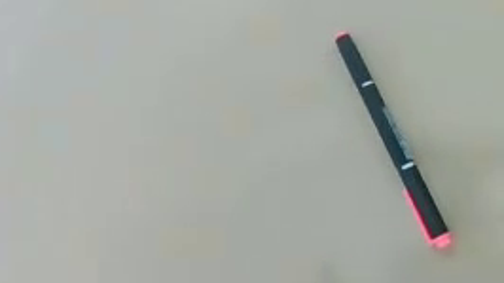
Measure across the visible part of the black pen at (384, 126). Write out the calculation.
Actual size ≈ 13.5 cm
Opposite edges: (338, 34), (444, 247)
Apparent size = √((444 - 338)² + (247 - 34)²) = 238 px
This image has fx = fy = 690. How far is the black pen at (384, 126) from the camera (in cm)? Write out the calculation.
Depth = focal length · actual size / apparent size = 690 · 13.5 / 238 = 39.1 cm
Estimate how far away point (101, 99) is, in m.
0.430
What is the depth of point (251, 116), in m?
0.409
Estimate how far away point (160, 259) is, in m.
0.420
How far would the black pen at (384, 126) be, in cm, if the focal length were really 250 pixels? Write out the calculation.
Depth = focal length · actual size / apparent size = 250 · 13.5 / 238 = 14.2 cm
